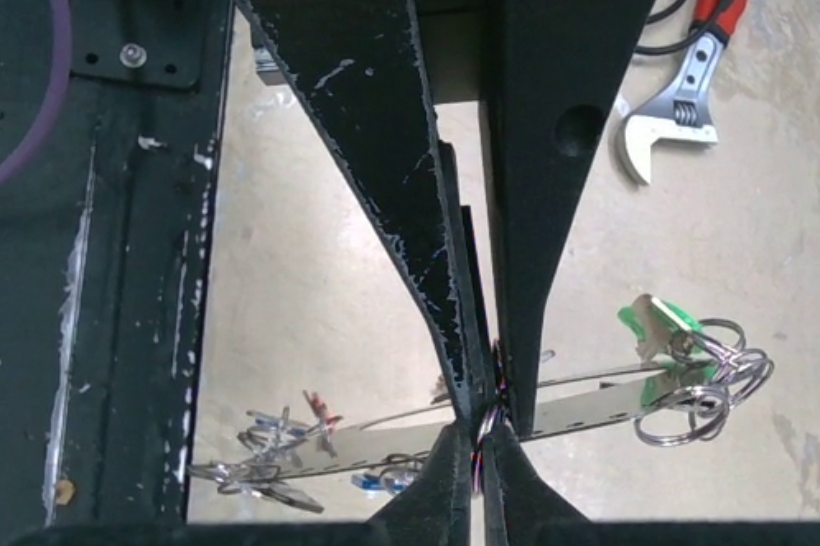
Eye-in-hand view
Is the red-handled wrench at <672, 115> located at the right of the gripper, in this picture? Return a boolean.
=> True
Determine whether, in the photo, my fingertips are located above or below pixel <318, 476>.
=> Above.
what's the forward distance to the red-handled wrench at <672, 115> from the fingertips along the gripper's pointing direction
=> About 32 cm.
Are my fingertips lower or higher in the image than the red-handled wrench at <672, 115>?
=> Lower.
